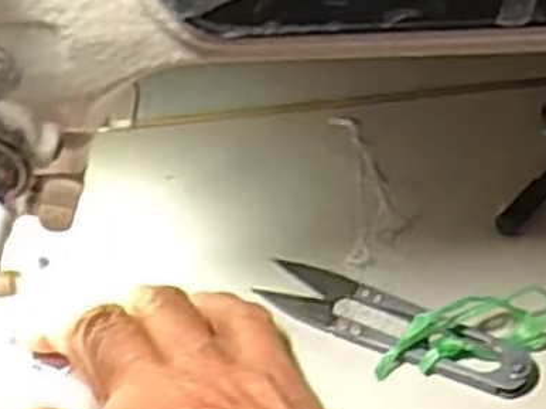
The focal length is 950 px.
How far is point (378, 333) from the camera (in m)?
0.320
